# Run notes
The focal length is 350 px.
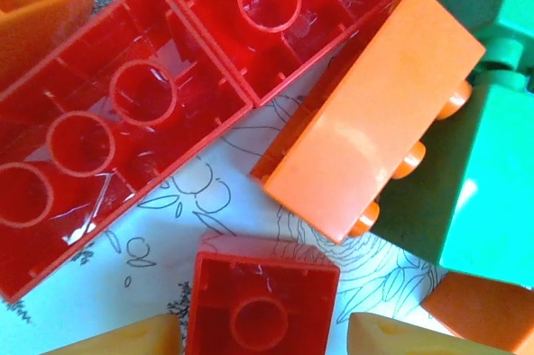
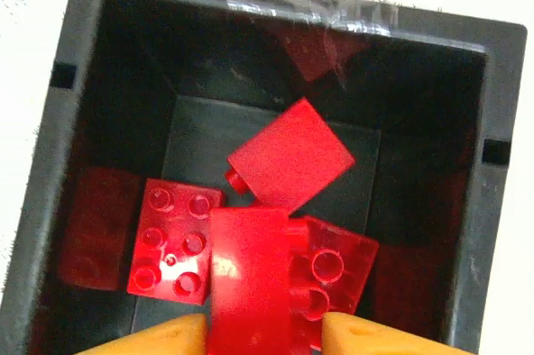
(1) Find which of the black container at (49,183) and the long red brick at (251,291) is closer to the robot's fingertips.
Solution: the long red brick
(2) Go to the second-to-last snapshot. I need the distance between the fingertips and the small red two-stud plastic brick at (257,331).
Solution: 1.5 cm
